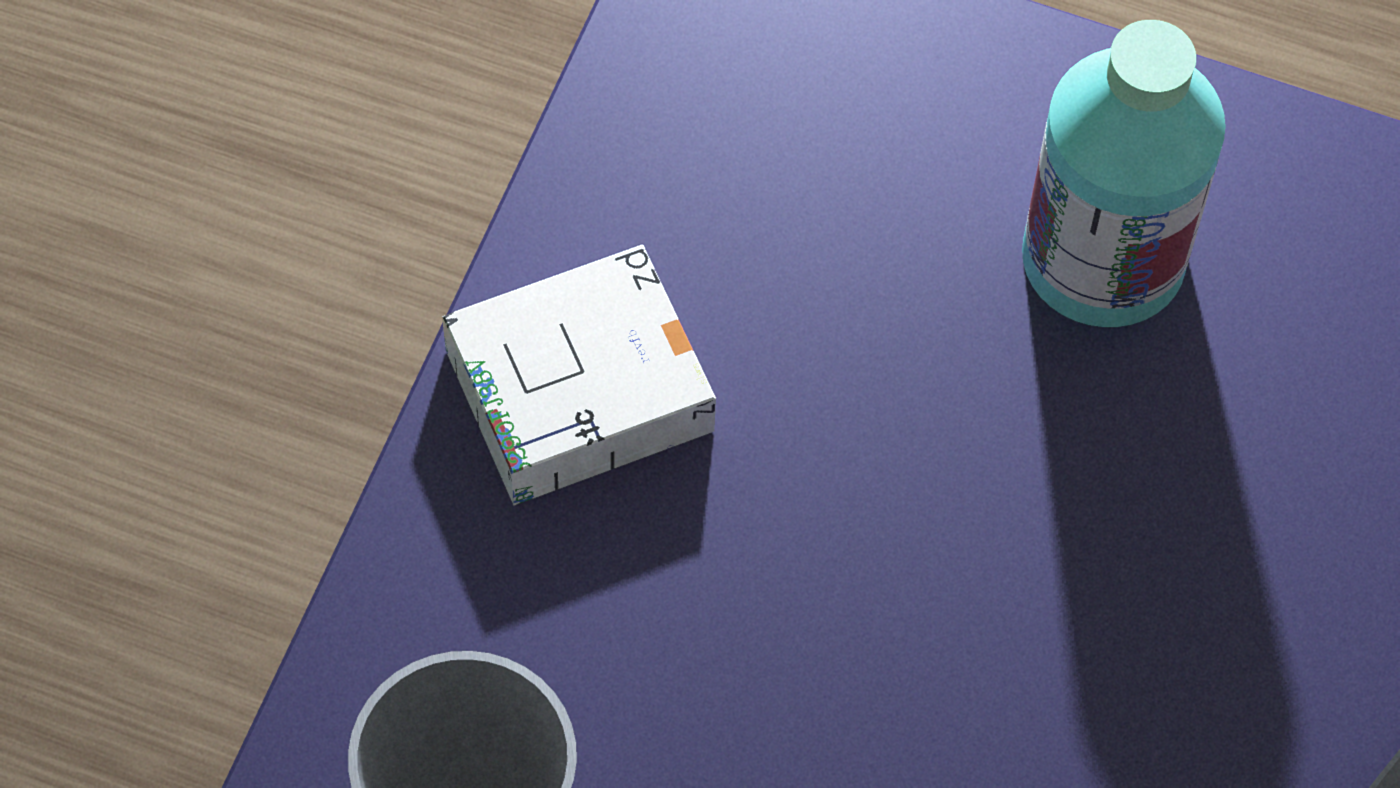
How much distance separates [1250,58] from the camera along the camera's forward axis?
2.116 meters

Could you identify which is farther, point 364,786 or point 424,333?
point 424,333

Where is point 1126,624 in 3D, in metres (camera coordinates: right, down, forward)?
(0.156, 0.085, 1.271)

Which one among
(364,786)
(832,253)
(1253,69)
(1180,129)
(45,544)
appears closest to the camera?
(364,786)

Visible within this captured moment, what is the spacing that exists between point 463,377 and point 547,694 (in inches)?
7.30

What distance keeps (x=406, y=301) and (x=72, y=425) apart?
0.675ft

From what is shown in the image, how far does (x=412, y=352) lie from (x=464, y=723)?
0.838m

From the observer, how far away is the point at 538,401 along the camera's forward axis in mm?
1276

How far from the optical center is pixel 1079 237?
4.188 ft

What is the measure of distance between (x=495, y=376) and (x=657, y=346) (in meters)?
0.061

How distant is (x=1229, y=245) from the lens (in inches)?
52.95

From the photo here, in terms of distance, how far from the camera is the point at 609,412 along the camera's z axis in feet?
4.183

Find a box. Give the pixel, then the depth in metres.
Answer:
[579, 374], 1.282 metres

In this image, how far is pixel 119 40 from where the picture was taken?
6.912ft

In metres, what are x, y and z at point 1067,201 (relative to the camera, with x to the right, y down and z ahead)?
(0.134, -0.070, 1.264)

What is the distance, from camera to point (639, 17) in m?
1.388

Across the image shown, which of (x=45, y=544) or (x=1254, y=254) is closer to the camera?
(x=1254, y=254)

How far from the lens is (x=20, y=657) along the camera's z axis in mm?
1921
